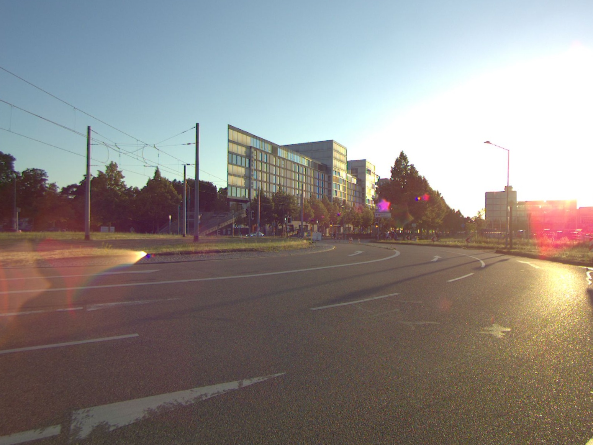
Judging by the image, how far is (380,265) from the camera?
13.5m

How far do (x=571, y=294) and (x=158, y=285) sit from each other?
937cm

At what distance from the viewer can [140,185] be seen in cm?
7088

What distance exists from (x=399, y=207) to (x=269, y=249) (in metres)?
49.3

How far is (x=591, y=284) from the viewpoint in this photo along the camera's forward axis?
10.7 metres

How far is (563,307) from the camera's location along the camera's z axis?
7197 millimetres

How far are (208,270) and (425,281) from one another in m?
6.11

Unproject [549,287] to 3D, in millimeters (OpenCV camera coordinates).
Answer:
(6458, 1595, 9906)

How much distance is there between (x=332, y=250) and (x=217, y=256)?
730 centimetres

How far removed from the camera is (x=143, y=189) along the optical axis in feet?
234

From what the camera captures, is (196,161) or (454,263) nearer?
(454,263)

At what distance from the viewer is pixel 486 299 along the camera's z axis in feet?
26.0

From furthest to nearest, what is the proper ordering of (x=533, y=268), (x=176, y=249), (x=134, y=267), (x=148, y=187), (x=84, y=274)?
1. (x=148, y=187)
2. (x=176, y=249)
3. (x=533, y=268)
4. (x=134, y=267)
5. (x=84, y=274)

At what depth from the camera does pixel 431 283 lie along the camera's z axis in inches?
386

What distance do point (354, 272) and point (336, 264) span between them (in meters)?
2.02

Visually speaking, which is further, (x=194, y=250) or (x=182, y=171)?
(x=182, y=171)

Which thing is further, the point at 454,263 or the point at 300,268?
the point at 454,263

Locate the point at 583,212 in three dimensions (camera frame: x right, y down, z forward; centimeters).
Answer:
(1669, -55, 2258)

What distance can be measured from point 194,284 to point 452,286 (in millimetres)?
6191

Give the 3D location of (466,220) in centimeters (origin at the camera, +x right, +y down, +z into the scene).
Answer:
(2679, -20, 6053)

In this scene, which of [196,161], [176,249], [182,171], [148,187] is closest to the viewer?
[176,249]

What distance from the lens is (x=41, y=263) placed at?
37.4 ft

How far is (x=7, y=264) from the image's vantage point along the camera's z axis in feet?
35.8
